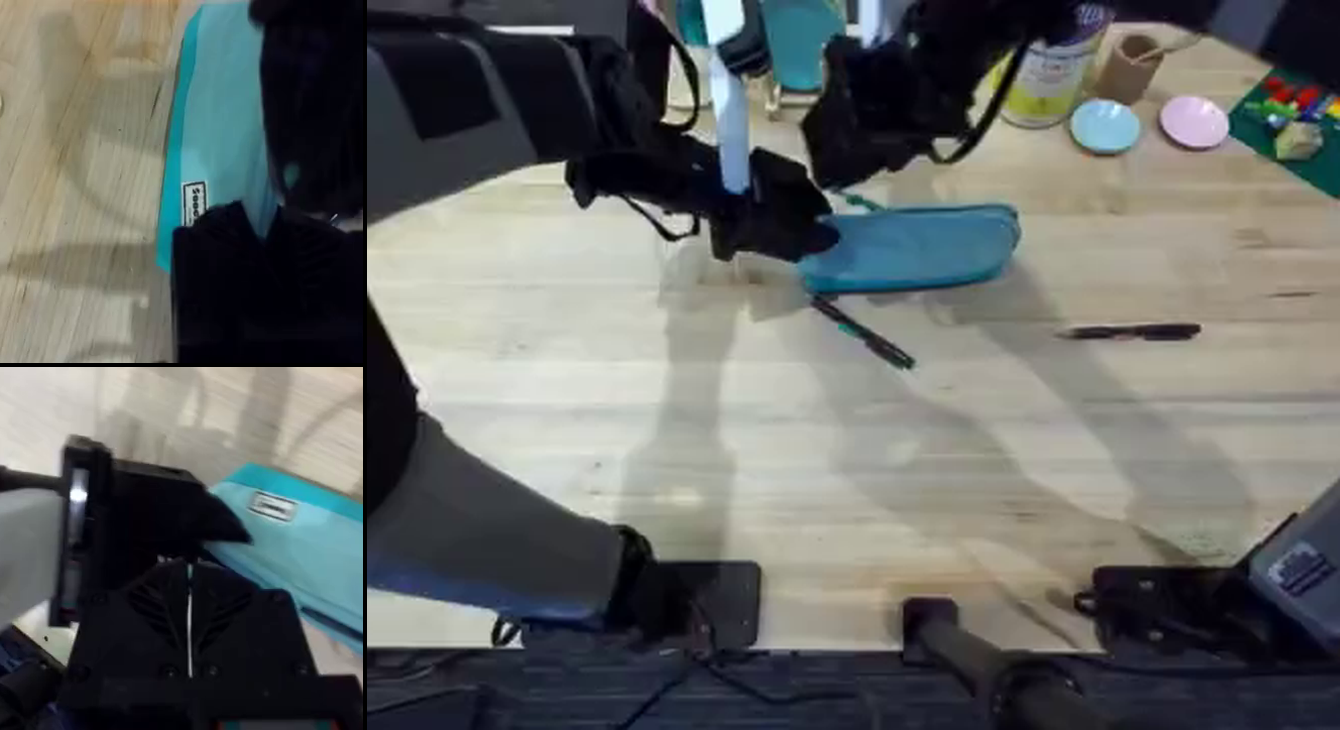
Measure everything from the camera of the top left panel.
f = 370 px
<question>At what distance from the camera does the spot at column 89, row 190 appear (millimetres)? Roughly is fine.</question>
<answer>274 mm</answer>
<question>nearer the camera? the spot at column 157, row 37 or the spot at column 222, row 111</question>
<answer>the spot at column 222, row 111</answer>
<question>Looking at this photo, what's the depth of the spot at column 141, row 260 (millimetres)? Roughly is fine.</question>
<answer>263 mm</answer>
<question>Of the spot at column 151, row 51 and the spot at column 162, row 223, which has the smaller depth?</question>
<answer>the spot at column 162, row 223</answer>
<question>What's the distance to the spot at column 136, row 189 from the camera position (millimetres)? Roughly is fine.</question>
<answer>277 mm</answer>
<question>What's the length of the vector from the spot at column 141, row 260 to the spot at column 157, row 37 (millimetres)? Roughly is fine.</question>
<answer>190 mm</answer>
